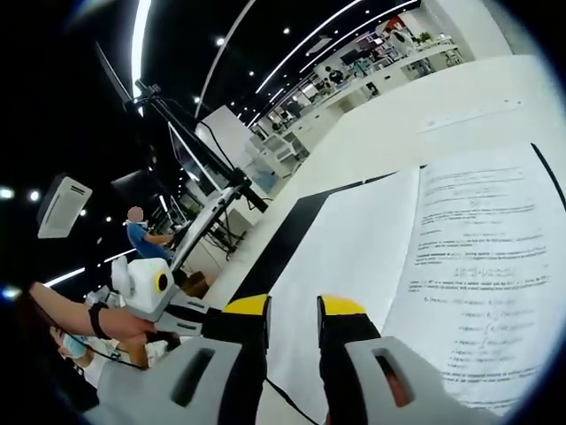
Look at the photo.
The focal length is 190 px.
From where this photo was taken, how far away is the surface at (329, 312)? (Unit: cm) about 9.3 centimetres
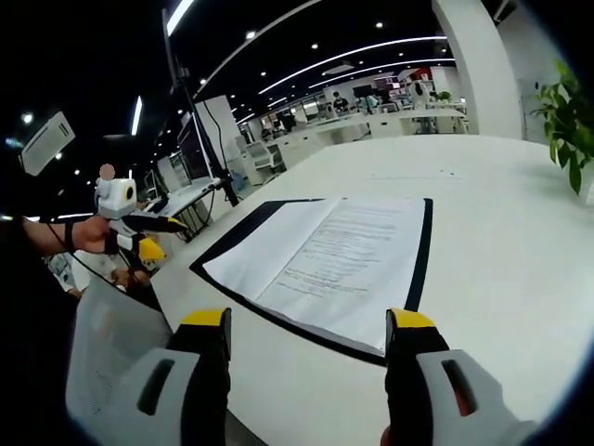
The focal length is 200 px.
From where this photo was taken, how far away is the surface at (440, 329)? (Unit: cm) about 14.3 centimetres
